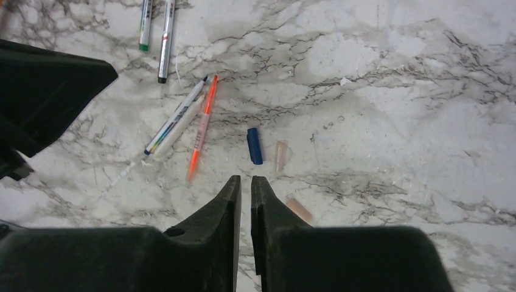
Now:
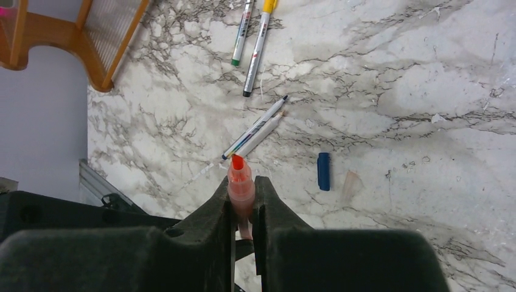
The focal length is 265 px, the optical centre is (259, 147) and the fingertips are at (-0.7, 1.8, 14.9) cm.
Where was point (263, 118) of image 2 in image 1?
[185, 104]
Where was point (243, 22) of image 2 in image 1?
[146, 2]
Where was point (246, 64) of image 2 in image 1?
[156, 49]
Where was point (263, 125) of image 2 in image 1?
[186, 111]
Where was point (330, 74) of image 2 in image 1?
[246, 51]
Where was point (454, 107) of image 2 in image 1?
[356, 70]
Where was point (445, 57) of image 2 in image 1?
[343, 27]
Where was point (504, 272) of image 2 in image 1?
[407, 198]
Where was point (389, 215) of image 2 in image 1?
[318, 175]
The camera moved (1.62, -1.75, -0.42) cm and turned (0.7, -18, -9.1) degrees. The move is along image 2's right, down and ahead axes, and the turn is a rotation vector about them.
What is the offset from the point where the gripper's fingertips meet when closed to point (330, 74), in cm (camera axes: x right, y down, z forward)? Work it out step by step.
Same point in image 1: (246, 51)
Lens distortion: small
Without the rotation = (246, 51) rotated by (-0.7, 18, 9.1) degrees = (347, 56)
Shift in y = 56 - 74 = -18 px
Pixels from centre = 56 - 147 = -91 px
Depth = (focal length * move down - pixels from centre * move ahead) / shift = (265 * (-1.75) - (-91) * (-0.42)) / (-18) = (-463.75 - 38.22) / (-18) = -501.97 / (-18) = 27.9 cm
Right of the camera = (x - centre x) * depth / focal length = (330 - 259) * 27.9 / 265 = 7.5 cm
Down from the camera = (y - centre y) * depth / focal length = (74 - 147) * 27.9 / 265 = -7.7 cm
Offset = (right, down, depth) - fingertips = (7.5, -7.7, 27.9) - (-0.7, 1.8, 14.9) = (8.2, -9.5, 13.0) cm
If I closed now, would that point be between the fingertips? no
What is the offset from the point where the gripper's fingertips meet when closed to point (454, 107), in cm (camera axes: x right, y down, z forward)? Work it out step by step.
Same point in image 1: (356, 70)
Lens distortion: small, but there's too little parallax to triangulate reliably
Estimated depth ≈ 22.1 cm
Right of the camera ≈ 16.5 cm
Down from the camera ≈ -3.4 cm
Offset = (right, down, depth) - fingertips = (16.5, -3.4, 22.1) - (-0.7, 1.8, 14.9) = (17.2, -5.2, 7.2) cm
If I closed now, would that point be between the fingertips? no
